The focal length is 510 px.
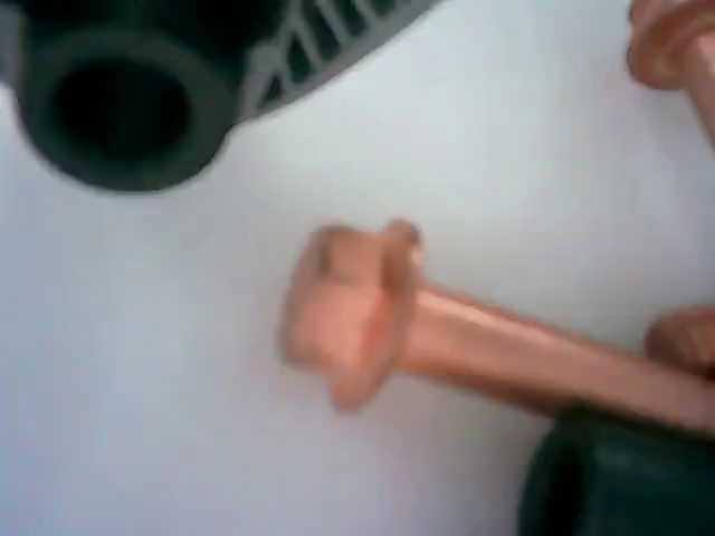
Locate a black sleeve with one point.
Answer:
(111, 102)

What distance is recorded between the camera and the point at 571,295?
5.94 inches

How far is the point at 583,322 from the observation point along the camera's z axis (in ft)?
0.504
